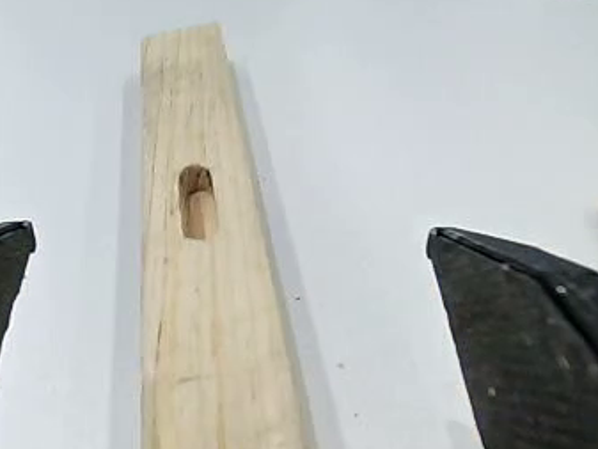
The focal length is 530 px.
| true distance the point at (x=400, y=370) to the point at (x=352, y=403) (cm) | 1.8 |
| farther of the point at (x=252, y=13) and the point at (x=414, y=178) | point at (x=252, y=13) |
| lens-to-point at (x=203, y=403) distance (cm) | 12.1 |
| est. distance the point at (x=203, y=403) to the point at (x=252, y=13) (cm) | 22.2 |
| the point at (x=77, y=41) distance from the point at (x=121, y=247) (cm) | 13.4 |
